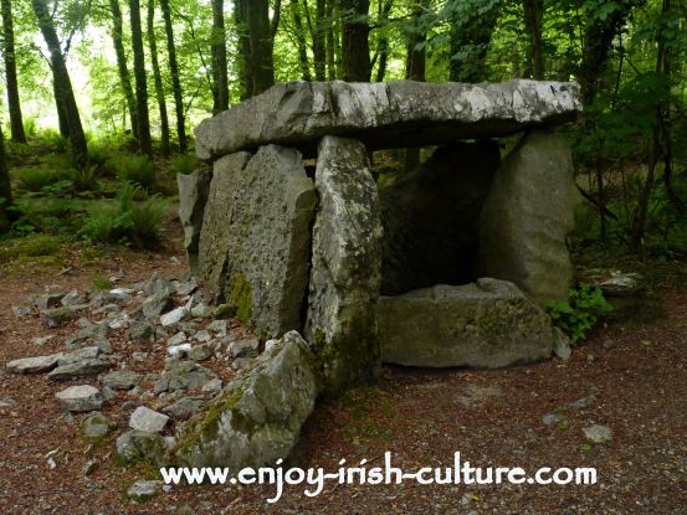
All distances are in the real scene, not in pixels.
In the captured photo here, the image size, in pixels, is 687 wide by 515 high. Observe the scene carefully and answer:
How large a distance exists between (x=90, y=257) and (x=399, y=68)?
14585 mm

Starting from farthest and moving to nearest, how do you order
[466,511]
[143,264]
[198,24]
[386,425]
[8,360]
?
1. [198,24]
2. [143,264]
3. [8,360]
4. [386,425]
5. [466,511]

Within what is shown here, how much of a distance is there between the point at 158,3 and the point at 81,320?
10.6m

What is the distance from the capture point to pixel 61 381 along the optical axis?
3.74m

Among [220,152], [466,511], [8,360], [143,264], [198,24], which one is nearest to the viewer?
[466,511]

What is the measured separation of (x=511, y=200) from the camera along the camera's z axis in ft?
15.6

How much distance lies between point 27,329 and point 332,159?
289 centimetres

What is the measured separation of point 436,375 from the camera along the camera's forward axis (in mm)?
4001

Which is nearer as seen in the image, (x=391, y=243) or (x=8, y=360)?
(x=8, y=360)

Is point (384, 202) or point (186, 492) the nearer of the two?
point (186, 492)

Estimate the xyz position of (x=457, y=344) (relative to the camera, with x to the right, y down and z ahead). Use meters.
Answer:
(0.79, 0.60, 4.10)

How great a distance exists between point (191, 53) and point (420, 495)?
1427 cm

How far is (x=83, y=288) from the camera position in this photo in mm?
6017

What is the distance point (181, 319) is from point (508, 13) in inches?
185

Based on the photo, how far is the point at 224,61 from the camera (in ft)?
41.7

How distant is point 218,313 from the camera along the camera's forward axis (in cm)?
449

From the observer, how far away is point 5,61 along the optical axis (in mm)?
12377

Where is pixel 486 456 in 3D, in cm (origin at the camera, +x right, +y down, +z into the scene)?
(74, 103, 305)

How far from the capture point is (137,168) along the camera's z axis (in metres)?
11.0

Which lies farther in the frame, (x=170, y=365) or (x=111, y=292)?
(x=111, y=292)

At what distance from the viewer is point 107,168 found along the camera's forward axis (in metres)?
11.6

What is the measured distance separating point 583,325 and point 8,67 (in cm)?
1284

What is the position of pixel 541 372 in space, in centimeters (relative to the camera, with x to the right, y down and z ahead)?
(136, 80, 406)
